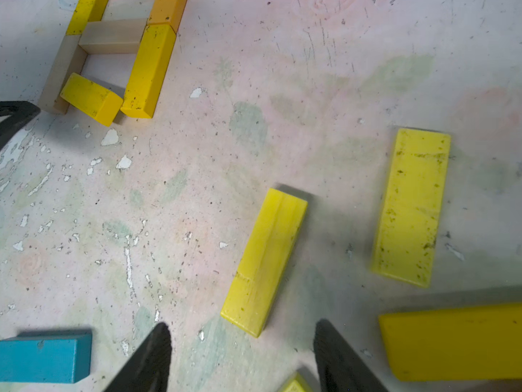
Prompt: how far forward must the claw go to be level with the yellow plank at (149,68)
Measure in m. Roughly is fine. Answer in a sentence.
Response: Only counting the approach direction, the yellow plank at (149,68) is forward of the fingertip plane by 0.20 metres.

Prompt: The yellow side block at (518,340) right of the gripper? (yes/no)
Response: Yes.

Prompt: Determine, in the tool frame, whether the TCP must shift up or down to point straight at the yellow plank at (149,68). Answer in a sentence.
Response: In gripper coordinates, pointing straight at the yellow plank at (149,68) requires the gripper to move up.

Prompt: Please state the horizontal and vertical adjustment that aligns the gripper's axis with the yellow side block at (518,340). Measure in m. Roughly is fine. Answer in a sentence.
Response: The alignment correction needed for the yellow side block at (518,340) in the gripper frame is 0.14 metres to the right and 0.03 metres down.

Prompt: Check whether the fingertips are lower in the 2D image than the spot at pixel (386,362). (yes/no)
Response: No.

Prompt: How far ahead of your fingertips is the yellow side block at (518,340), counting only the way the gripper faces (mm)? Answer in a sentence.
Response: Ignoring sideways offset, the yellow side block at (518,340) is ahead of the fingertips along the gripper's pointing direction by 17 millimetres.

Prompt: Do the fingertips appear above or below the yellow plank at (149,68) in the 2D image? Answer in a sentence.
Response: In the 2D image, the fingertips are below the yellow plank at (149,68).

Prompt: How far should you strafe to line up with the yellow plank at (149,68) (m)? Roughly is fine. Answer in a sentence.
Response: Centering the tool tip on the yellow plank at (149,68) calls for a sideways translation of 0.09 metres to the left.

